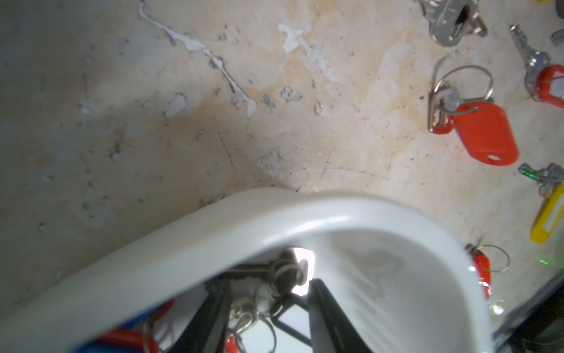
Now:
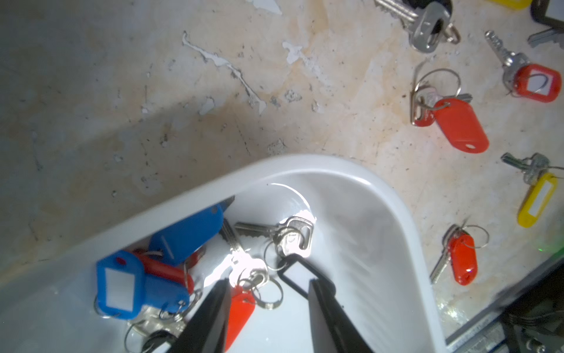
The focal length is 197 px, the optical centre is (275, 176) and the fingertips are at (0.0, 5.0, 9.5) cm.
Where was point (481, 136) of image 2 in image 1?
[511, 147]
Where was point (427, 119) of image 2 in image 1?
[447, 126]
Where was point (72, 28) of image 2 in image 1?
out of view
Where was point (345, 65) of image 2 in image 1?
[355, 57]
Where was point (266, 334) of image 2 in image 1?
out of view
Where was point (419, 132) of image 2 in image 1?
[436, 141]
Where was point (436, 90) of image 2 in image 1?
[457, 91]
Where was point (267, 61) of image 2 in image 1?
[258, 47]
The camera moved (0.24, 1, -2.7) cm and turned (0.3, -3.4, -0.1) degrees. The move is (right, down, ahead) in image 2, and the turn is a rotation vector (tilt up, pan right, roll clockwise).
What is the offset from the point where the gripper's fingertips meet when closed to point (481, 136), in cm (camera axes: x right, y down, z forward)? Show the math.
In image 1: (511, 147)
Lens distortion: small
With the camera's turn undone = (511, 147) rotated by (-0.3, 3.4, 0.1) degrees = (542, 146)
Parallax in x = 542 − 481 = 61 px
Pixels from centre = 542 − 275 = 267 px
Depth = (focal length × move right − pixels from centre × move ahead) ÷ parallax = (197 × 0.24 − 267 × (-2.7)) ÷ 61 = (47.28 − (-720.9)) ÷ 61 = 768.18 ÷ 61 = 12.6 cm
Right of the camera ≈ 13.2 cm
Down from the camera ≈ -2.4 cm
Offset = (right, down, depth) − fingertips = (13.2, -2.4, 12.6) − (0.0, 5.0, 9.5) = (13.2, -7.4, 3.1) cm
Between the fingers? no
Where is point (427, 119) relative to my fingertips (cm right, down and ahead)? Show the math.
In image 1: (447, 126)
Lens distortion: small
With the camera's turn undone = (447, 126) rotated by (-0.3, 3.4, 0.1) degrees = (469, 125)
Parallax in x = 469 − 427 = 42 px
Pixels from centre = 469 − 275 = 194 px
Depth = (focal length × move right − pixels from centre × move ahead) ÷ parallax = (197 × 0.24 − 194 × (-2.7)) ÷ 42 = (47.28 − (-523.8)) ÷ 42 = 571.08 ÷ 42 = 13.6 cm
Right of the camera ≈ 10.6 cm
Down from the camera ≈ -3.7 cm
Offset = (right, down, depth) − fingertips = (10.6, -3.7, 13.6) − (0.0, 5.0, 9.5) = (10.6, -8.7, 4.1) cm
Between the fingers? no
